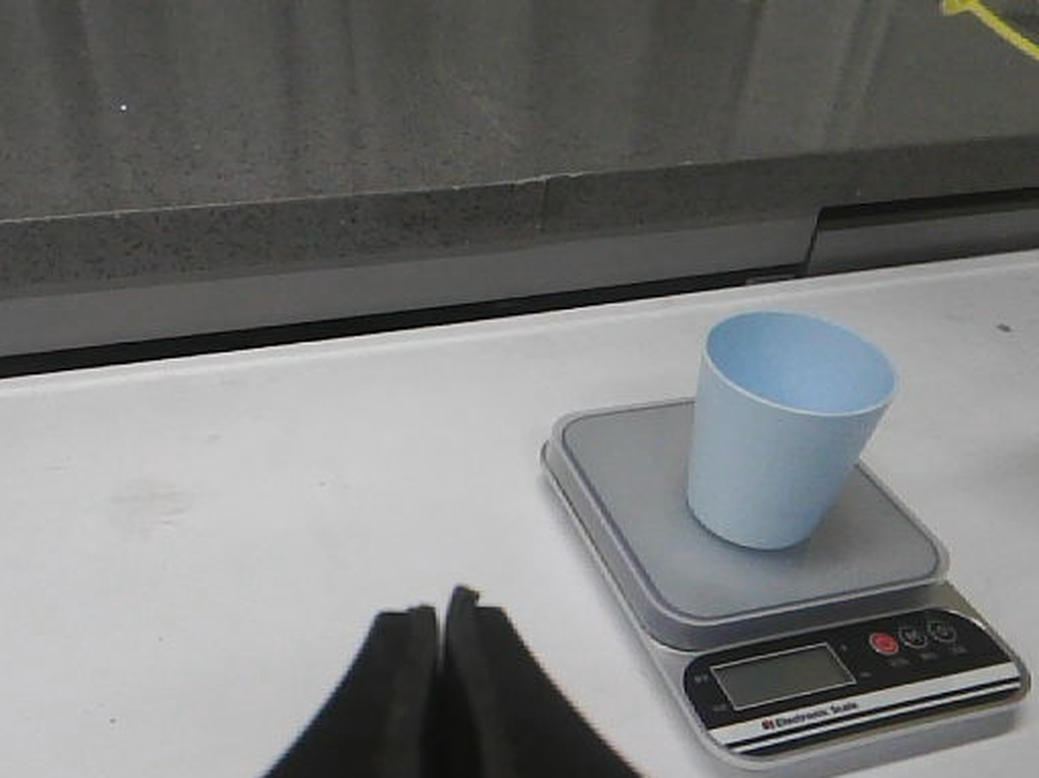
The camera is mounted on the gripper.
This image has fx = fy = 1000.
Operator: Tell me the distance from the camera to the scale platform located at (832, 642). A rough figure will do. Tell me briefly.
Robot: The scale platform located at (832, 642) sits about 42 centimeters away.
Operator: Determine whether the cup located at (783, 377) is wider than 3.2 centimeters.
Robot: Yes
Operator: Let me know the length of the cup located at (783, 377). A rough figure will do. Tell me briefly.
Robot: Around 10 centimeters long.
Operator: The cup located at (783, 377) — depth? A rough figure will do. Tell me briefly.
Robot: Close to 44 centimeters.
Operator: Quick check: how far is the scale platform located at (832, 642) from the cup located at (783, 377)? A rough figure will do. Tell me briefly.
Robot: They're about 12 centimeters apart.
